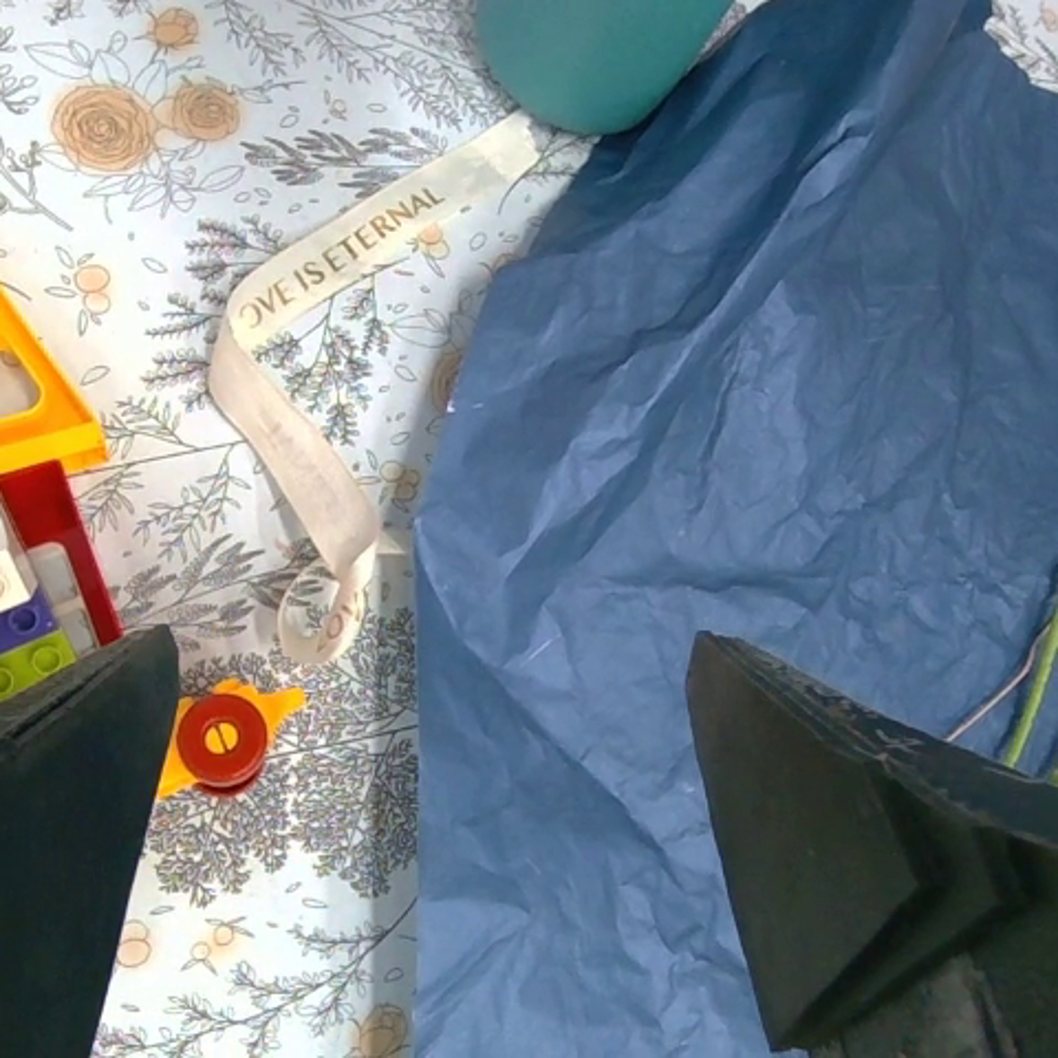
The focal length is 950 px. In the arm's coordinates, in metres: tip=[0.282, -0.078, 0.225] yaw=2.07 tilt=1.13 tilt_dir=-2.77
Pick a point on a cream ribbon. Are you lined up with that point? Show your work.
Cream ribbon: pixel (360, 243)
Going straight down, the gripper lands at: (293, 722)
Offset right in the picture ≈ 0.019 m
Offset up in the picture ≈ 0.195 m
Picture right, in the arm's axes = (cos(yaw), sin(yaw)) = (cos(2.07), sin(2.07)) = (-0.479, 0.878)
Picture up, in the arm's axes = (-sin(yaw), cos(yaw)) = (-0.878, -0.479)
Move = offset right · picture right + offset up · picture up = 0.019 · (-0.479, 0.878) + 0.195 · (-0.878, -0.479) = (-0.180, -0.077) m
New position = tip + move = (0.282, -0.078) + (-0.180, -0.077) = (0.102, -0.155) m
Distance to move = √((-0.180)² + (-0.077)²) = 0.196 m
Lined up (within 0.02 m)? 0.196 ≥ 0.02, so no
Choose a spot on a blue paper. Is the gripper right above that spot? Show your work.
Blue paper: pixel (807, 340)
Going straight down, the gripper lands at: (293, 722)
Offset right in the picture ≈ 0.212 m
Offset up in the picture ≈ 0.166 m
Picture right, in the arm's axes = (cos(yaw), sin(yaw)) = (cos(2.07), sin(2.07)) = (-0.479, 0.878)
Picture up, in the arm's axes = (-sin(yaw), cos(yaw)) = (-0.878, -0.479)
Move = offset right · picture right + offset up · picture up = 0.212 · (-0.479, 0.878) + 0.166 · (-0.878, -0.479) = (-0.247, 0.107) m
New position = tip + move = (0.282, -0.078) + (-0.247, 0.107) = (0.035, 0.029) m
Distance to move = √((-0.247)² + 0.107²) = 0.269 m
Lined up (within 0.02 m)? 0.269 ≥ 0.02, so no
